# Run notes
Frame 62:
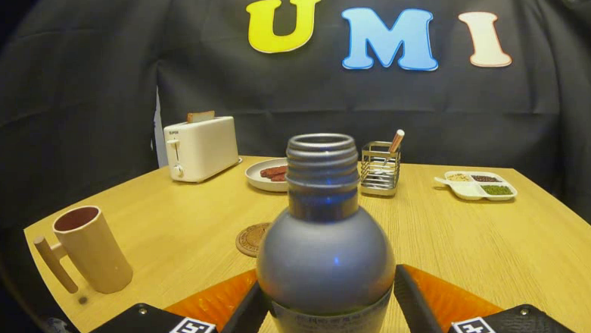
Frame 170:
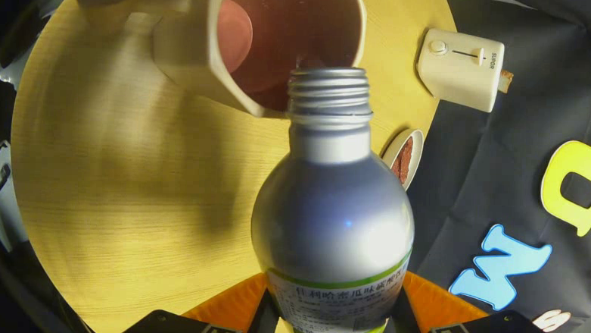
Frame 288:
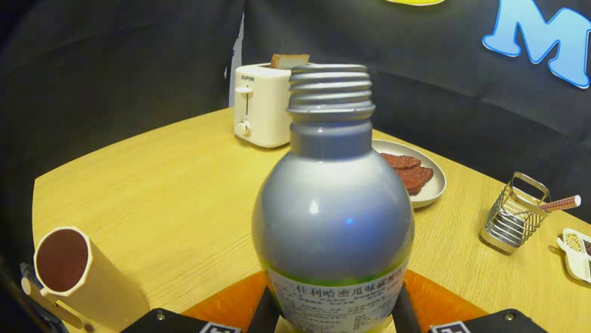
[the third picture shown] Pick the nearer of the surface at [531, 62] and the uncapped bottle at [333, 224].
The uncapped bottle at [333, 224]
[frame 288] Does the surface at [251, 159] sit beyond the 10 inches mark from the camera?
Yes
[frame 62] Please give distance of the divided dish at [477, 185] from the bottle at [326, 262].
18.2 inches
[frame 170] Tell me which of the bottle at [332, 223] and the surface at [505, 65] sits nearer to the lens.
The bottle at [332, 223]
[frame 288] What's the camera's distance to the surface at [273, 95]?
17.1 inches
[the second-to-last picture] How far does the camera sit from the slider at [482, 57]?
13.7 inches
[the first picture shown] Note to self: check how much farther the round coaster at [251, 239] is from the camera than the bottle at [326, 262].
9.5 inches
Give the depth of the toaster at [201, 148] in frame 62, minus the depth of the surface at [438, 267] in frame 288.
15.4 inches
